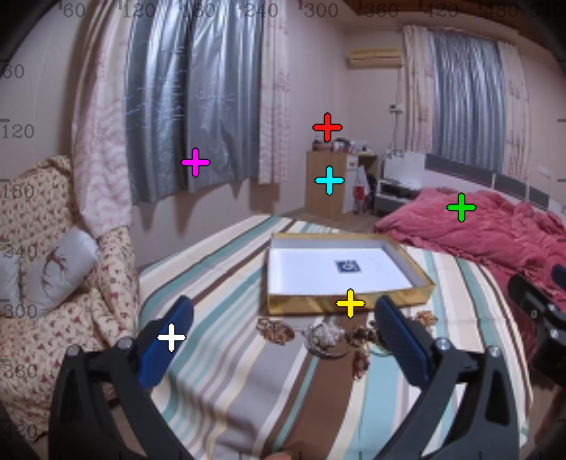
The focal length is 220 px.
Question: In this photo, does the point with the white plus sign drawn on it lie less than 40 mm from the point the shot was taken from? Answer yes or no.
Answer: no

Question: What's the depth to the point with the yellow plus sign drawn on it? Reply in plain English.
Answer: Maybe 330 mm.

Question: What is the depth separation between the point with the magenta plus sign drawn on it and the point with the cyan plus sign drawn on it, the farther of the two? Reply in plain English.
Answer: By about 923 mm.

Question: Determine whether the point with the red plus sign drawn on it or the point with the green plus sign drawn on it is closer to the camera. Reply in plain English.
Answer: The point with the green plus sign drawn on it is nearer the lens.

